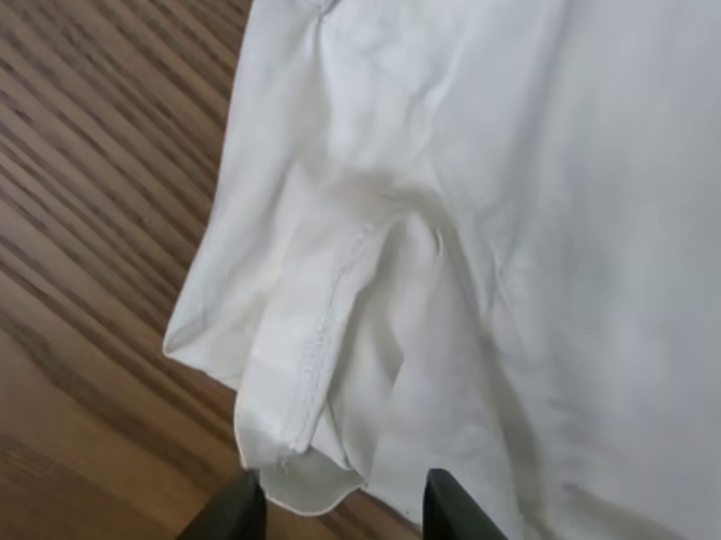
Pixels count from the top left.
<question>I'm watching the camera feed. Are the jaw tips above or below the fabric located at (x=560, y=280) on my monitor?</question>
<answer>Below</answer>
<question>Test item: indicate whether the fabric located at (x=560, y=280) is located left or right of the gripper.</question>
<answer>Right!</answer>
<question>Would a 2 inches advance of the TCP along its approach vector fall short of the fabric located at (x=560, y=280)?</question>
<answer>yes</answer>
